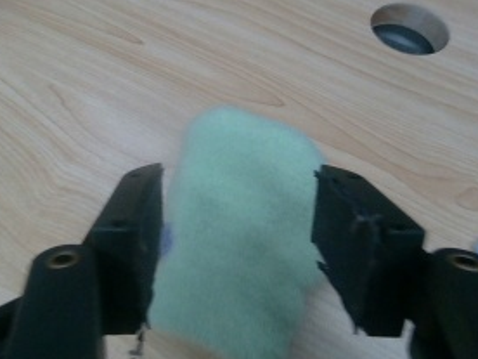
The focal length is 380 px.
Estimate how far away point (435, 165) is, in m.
0.195
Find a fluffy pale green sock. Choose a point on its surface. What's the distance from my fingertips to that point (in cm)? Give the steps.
Where the fingertips would meet: pixel (231, 200), depth ~ 11.2 cm
Fluffy pale green sock: pixel (236, 271), depth ~ 15.3 cm
Forward = object depth - fingertip depth = 15.3 - 11.2 = 4.1 cm
Right of the fingertips ~ 0.5 cm
Down from the fingertips ~ 3.1 cm
Straight-line distance = sqrt(forward**2 + right**2 + down**2) = sqrt(4.1**2 + 0.5**2 + 3.1**2) = 5.2 cm
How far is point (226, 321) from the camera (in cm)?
14.5
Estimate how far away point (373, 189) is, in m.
0.089
